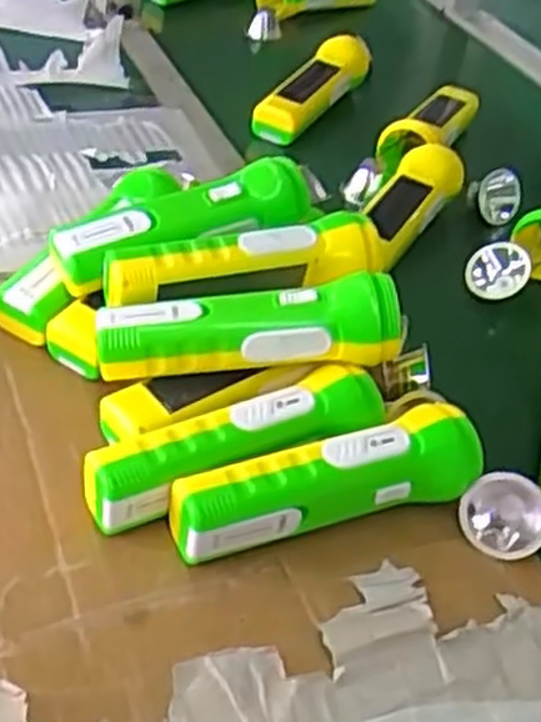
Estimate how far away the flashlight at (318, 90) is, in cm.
78.0
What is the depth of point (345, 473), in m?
0.440
